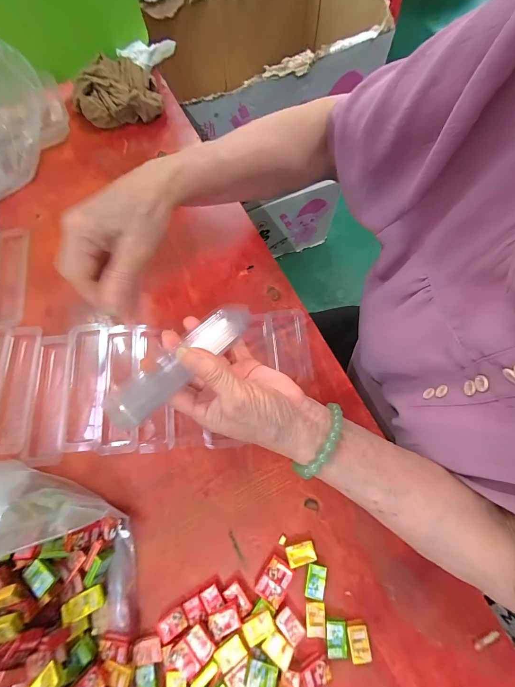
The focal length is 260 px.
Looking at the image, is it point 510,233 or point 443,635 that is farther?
point 443,635

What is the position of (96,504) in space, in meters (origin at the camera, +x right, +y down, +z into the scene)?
(-0.150, 0.150, 0.247)

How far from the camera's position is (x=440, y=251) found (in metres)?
0.224

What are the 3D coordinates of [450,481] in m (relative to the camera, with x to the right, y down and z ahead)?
(0.164, 0.117, 0.225)

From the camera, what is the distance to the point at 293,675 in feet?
0.731

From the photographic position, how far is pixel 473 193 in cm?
19.6

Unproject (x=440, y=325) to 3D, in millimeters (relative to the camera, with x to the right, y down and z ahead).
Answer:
(161, -15, 233)

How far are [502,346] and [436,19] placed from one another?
2.424 metres

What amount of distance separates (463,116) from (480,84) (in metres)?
0.015

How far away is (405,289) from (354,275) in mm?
874

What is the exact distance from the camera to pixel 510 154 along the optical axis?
6.71 inches

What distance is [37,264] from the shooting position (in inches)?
13.69

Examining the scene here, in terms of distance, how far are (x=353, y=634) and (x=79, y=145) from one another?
0.668 metres

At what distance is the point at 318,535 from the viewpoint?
255 mm

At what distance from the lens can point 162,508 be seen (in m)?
0.266

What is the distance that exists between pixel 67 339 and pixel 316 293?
92.0 cm

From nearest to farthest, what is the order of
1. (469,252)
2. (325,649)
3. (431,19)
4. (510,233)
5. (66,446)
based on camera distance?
(510,233) < (469,252) < (325,649) < (66,446) < (431,19)

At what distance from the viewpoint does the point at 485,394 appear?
0.204m

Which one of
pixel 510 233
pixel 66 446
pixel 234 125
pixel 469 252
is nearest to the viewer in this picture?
pixel 510 233

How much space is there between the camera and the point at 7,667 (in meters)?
0.202

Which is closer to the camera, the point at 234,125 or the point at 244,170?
the point at 244,170

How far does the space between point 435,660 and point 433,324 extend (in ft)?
0.948

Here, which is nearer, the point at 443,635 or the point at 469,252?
the point at 469,252
